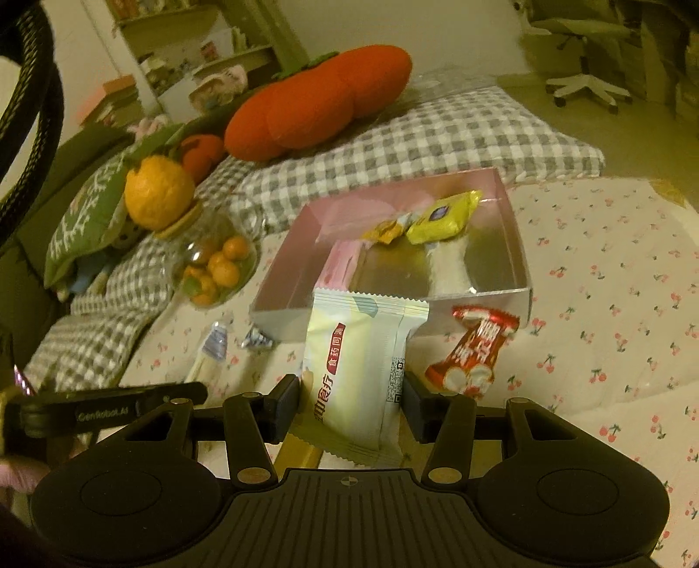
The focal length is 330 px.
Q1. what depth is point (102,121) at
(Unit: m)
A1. 0.825m

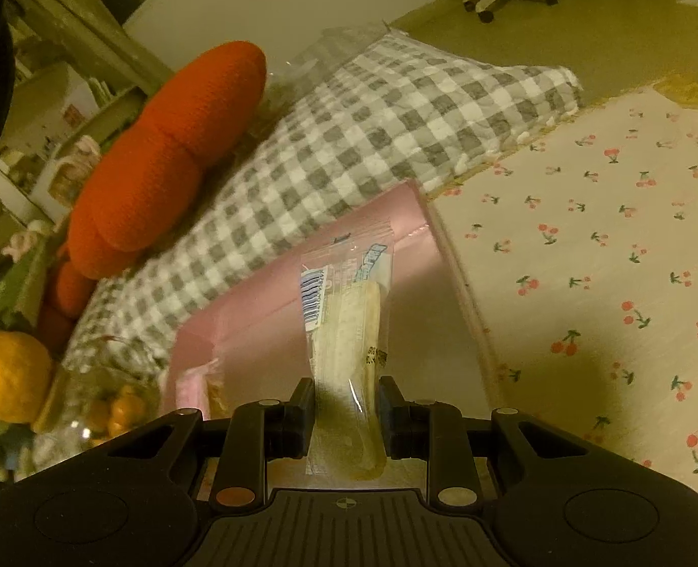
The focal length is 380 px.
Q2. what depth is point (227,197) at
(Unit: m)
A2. 0.369m

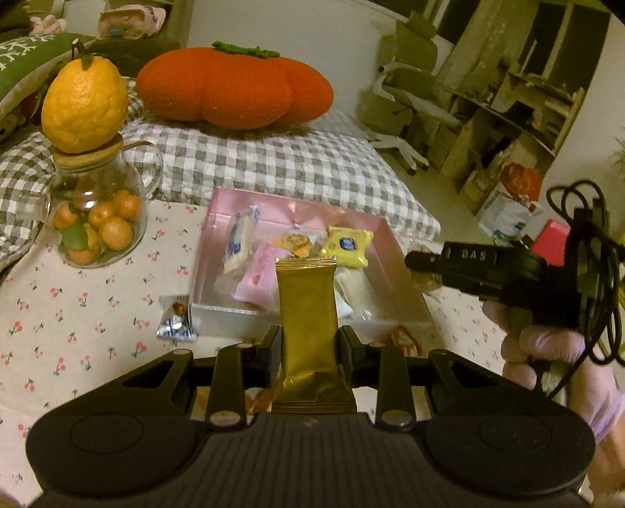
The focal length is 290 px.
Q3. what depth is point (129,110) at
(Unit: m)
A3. 0.477m

